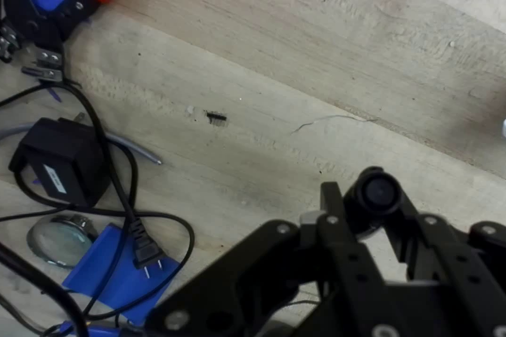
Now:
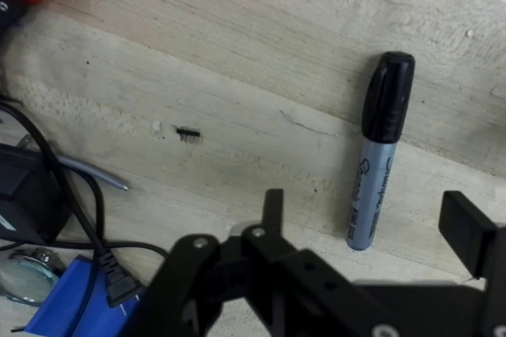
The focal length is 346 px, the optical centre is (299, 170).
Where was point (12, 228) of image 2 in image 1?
[63, 190]
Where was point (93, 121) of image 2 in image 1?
[138, 103]
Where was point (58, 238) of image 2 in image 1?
[95, 206]
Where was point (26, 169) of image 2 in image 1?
[83, 138]
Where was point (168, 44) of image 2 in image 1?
[207, 42]
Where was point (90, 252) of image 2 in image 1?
[121, 220]
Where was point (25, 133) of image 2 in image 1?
[80, 111]
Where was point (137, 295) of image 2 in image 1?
[159, 260]
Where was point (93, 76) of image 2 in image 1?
[143, 65]
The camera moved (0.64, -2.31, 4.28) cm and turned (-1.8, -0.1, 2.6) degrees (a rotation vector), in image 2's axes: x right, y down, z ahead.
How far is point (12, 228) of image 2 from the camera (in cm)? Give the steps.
In image 1: (63, 190)
Lens distortion: small
With the camera's turn undone = (63, 190) rotated by (1.8, 0.1, -2.6) degrees = (65, 190)
Disparity in x = 65 - 12 = 53 px
Pixels from centre = 65 - 299 = -234 px
Depth = (focal length * move right - pixels from centre * move ahead) / disparity = (346 * 0.64 - (-234) * 4.28) / 53 = (221.44 - (-1001.52)) / 53 = 1222.96 / 53 = 23.1 cm
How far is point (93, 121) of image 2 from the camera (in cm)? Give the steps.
In image 1: (138, 103)
Lens distortion: small
With the camera's turn undone = (138, 103) rotated by (1.8, 0.1, -2.6) degrees = (135, 99)
Disparity in x = 135 - 93 = 42 px
Pixels from centre = 135 - 299 = -164 px
Depth = (focal length * move right - pixels from centre * move ahead) / disparity = (346 * 0.64 - (-164) * 4.28) / 42 = (221.44 - (-701.92)) / 42 = 923.36 / 42 = 22.0 cm
